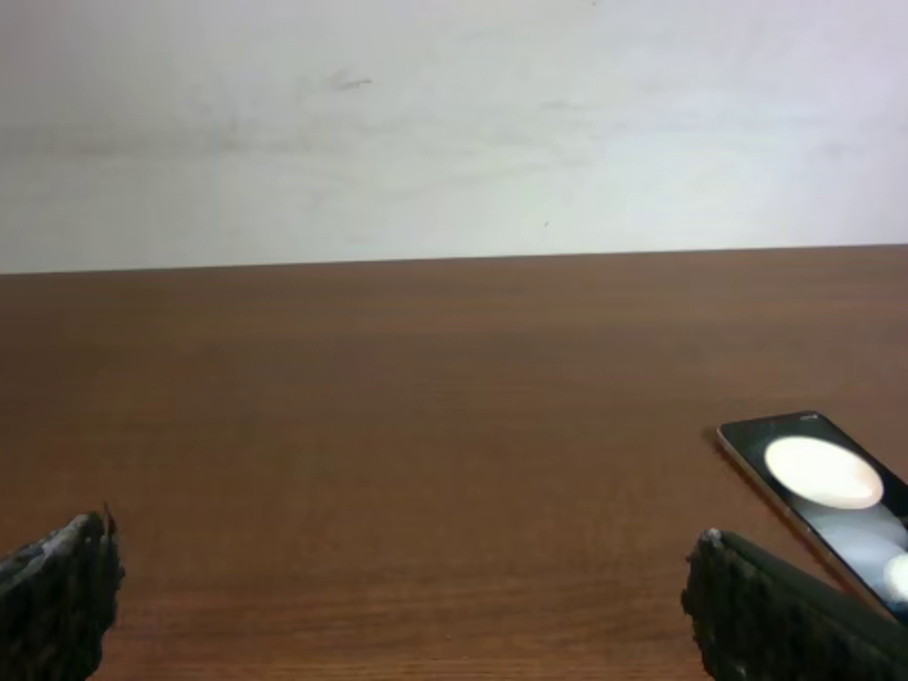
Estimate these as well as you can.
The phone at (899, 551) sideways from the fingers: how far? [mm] 230 millimeters right.
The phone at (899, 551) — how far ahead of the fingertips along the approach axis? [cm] 14.5 centimeters.
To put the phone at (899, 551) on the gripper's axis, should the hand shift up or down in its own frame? Down.
